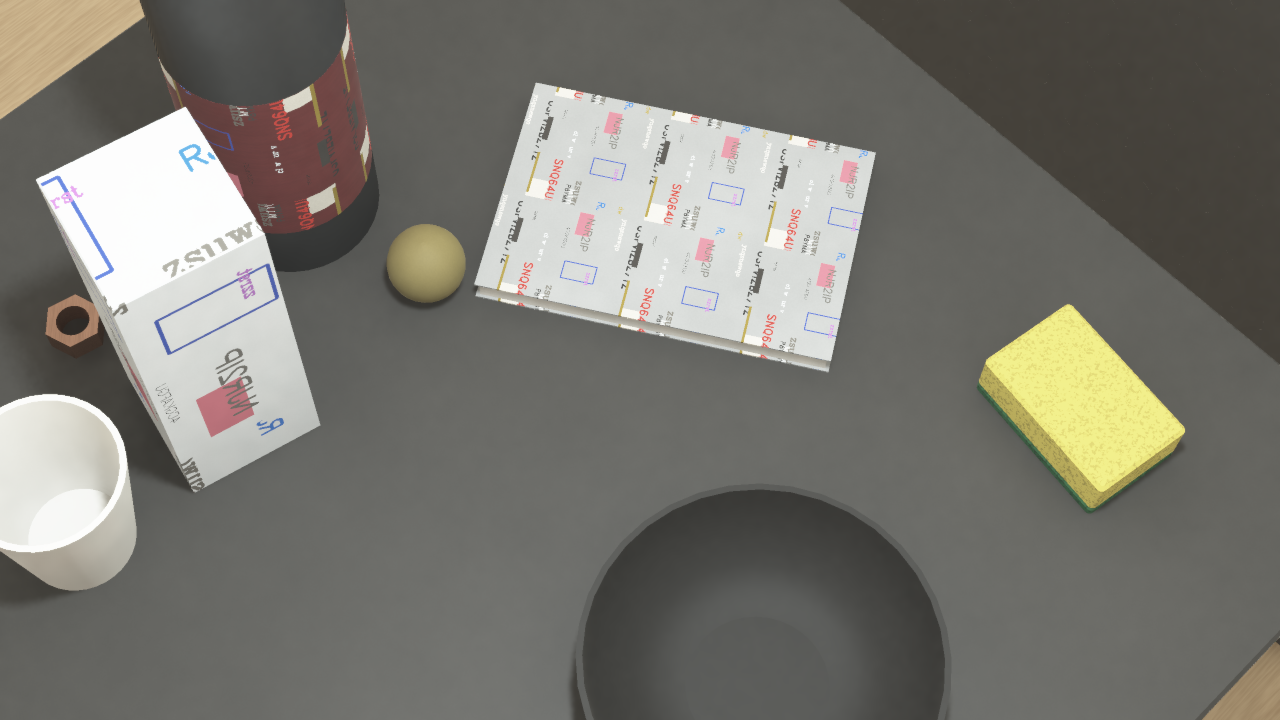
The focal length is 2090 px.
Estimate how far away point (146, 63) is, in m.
1.132
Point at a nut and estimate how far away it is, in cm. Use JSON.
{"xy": [68, 314], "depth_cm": 105.7}
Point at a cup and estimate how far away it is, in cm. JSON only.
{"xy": [64, 492], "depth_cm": 101.7}
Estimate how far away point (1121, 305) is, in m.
1.076
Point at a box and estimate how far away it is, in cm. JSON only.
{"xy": [185, 295], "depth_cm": 87.1}
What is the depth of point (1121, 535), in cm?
102.0
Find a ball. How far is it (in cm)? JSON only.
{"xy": [426, 263], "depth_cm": 103.8}
